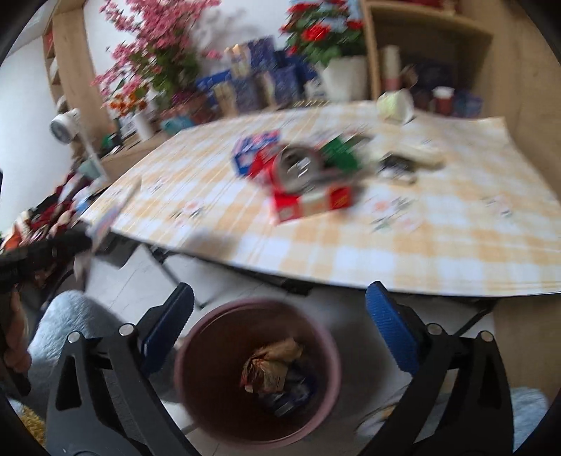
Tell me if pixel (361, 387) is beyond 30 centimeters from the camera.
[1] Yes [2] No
[1]
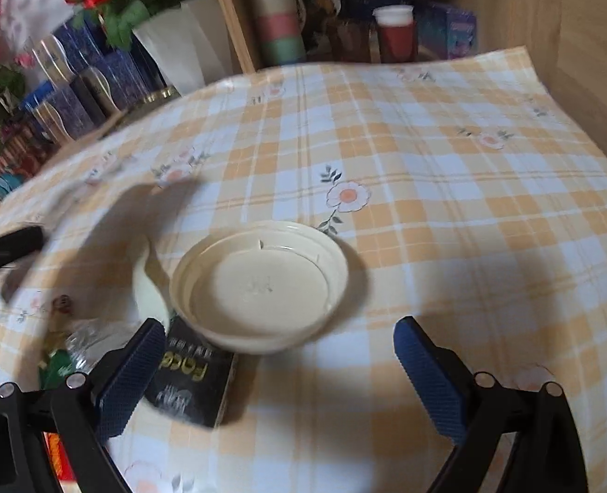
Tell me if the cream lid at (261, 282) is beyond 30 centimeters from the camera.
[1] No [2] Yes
[1]
